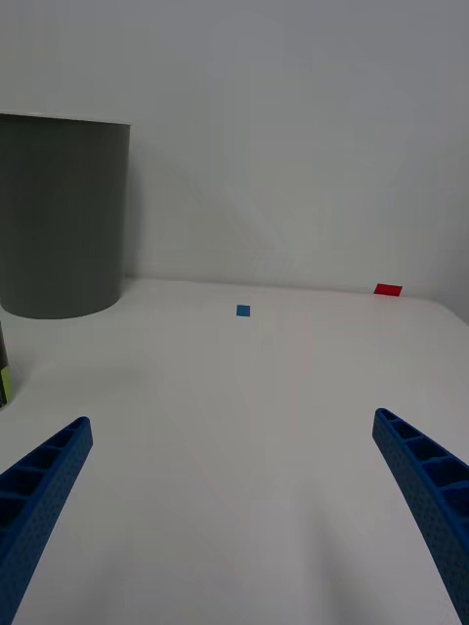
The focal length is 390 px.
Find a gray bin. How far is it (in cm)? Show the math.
Position in the image: (61, 220)
Edge pixels: (64, 119), (64, 318)
Apparent size = 318 − 119 = 199 px
True size ≈ 24.2 cm
Depth = focal length × true size / apparent size = 390 × 24.2 / 199 = 47.4 cm
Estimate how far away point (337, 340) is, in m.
0.486
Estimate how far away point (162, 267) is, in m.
0.658
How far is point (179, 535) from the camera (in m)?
0.239
